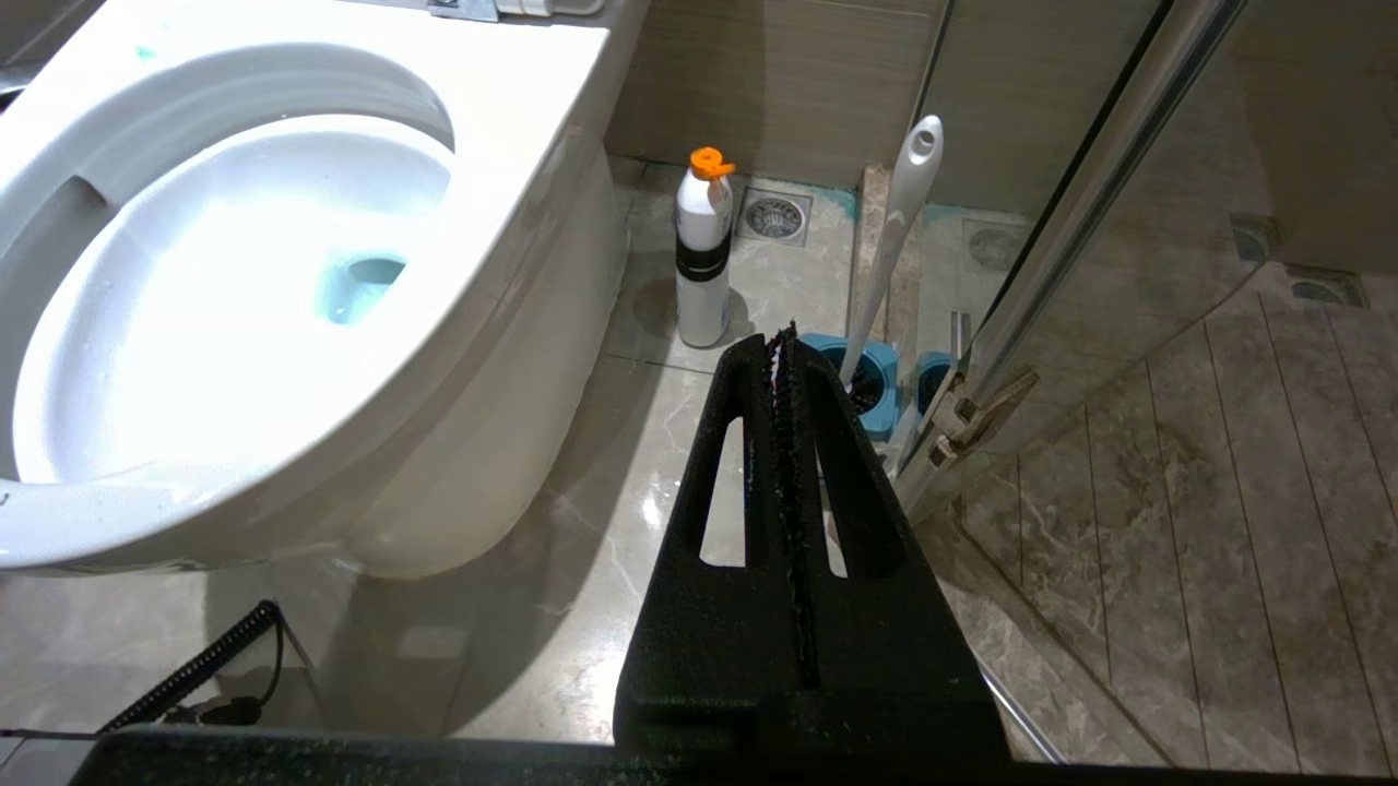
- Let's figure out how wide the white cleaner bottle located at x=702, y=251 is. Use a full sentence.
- The estimated width of the white cleaner bottle located at x=702, y=251 is 5.9 cm.
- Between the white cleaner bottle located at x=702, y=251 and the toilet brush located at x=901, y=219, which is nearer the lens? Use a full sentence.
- Between the toilet brush located at x=901, y=219 and the white cleaner bottle located at x=702, y=251, the one more in the foreground is the toilet brush.
